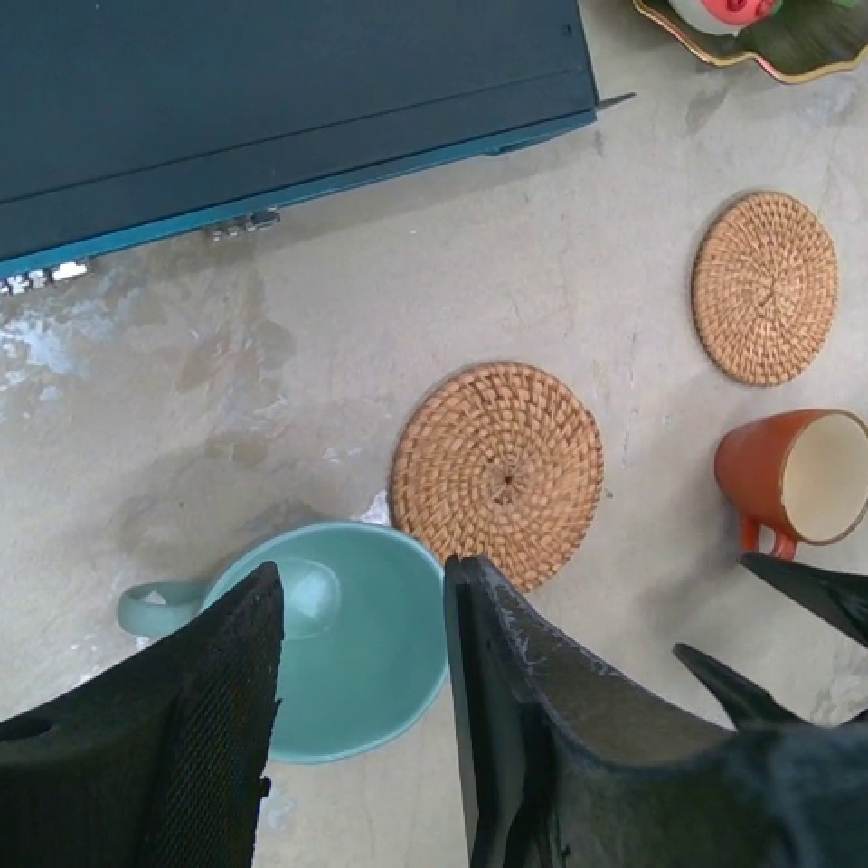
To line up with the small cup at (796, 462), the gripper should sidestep right.
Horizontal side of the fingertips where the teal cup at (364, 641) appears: left
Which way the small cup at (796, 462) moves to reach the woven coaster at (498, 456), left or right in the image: left.
